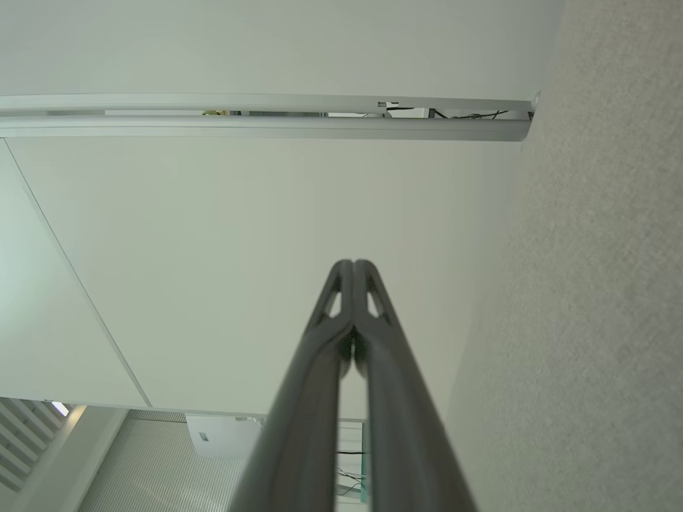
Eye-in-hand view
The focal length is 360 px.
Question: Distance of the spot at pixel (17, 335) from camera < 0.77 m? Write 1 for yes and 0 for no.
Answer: 0

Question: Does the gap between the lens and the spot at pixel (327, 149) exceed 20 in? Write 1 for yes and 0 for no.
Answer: 1

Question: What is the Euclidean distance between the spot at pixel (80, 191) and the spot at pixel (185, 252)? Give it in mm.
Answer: Best guess: 265 mm.

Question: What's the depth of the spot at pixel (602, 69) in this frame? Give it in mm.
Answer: Somewhere near 211 mm.

